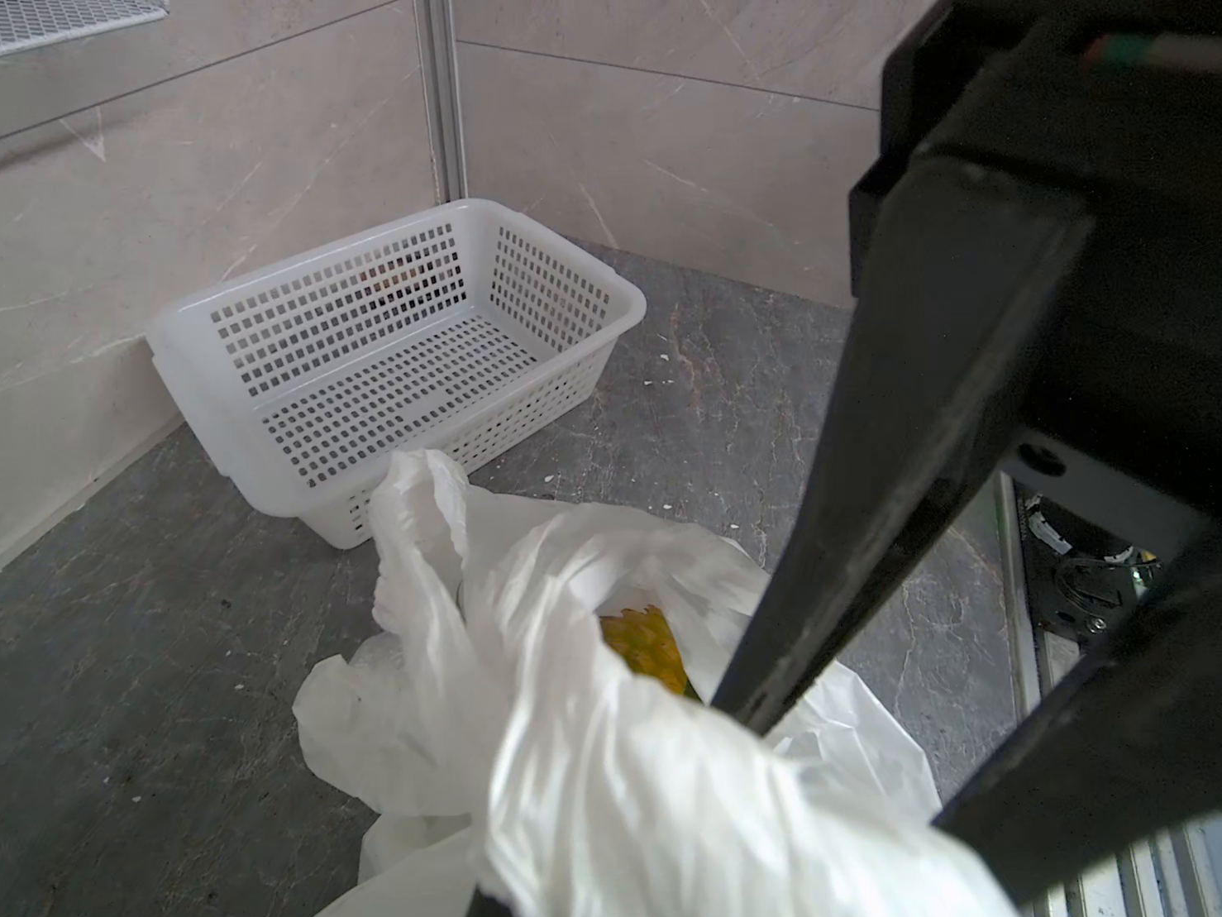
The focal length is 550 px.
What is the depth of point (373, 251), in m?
0.545
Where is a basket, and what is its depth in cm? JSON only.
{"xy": [435, 332], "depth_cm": 61.1}
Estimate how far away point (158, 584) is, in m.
0.414
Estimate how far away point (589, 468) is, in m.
0.503
